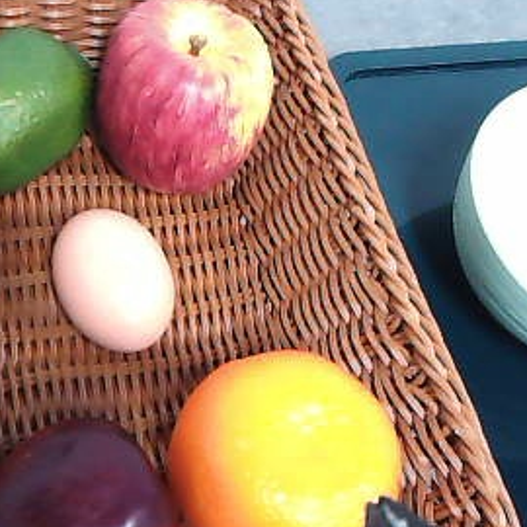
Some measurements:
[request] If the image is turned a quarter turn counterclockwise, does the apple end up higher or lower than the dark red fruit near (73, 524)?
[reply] Higher.
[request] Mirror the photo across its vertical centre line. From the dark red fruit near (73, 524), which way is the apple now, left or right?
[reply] Left.
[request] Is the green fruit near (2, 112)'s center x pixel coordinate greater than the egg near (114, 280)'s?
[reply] No.
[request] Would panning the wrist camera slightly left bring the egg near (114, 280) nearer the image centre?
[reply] Yes.
